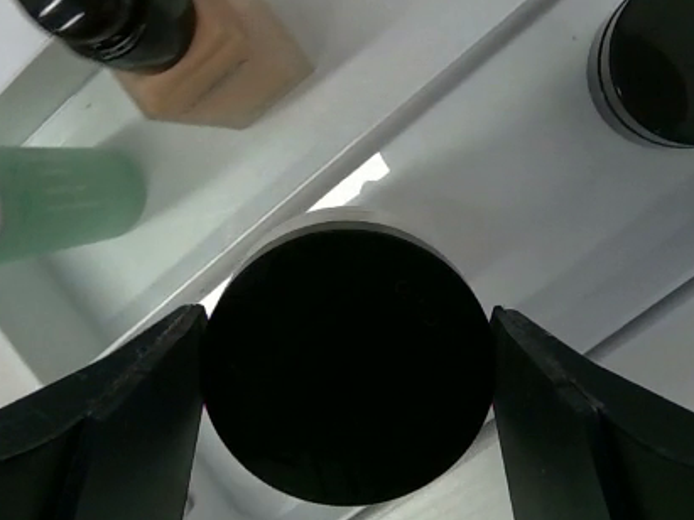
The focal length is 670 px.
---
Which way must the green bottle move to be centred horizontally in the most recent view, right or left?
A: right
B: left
A
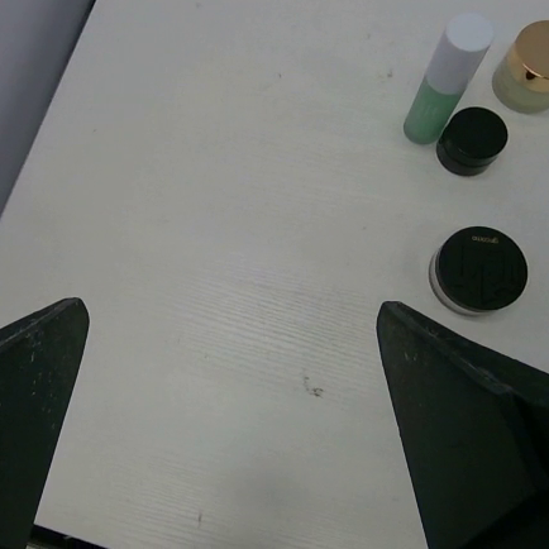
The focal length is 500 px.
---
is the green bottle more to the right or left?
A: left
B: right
B
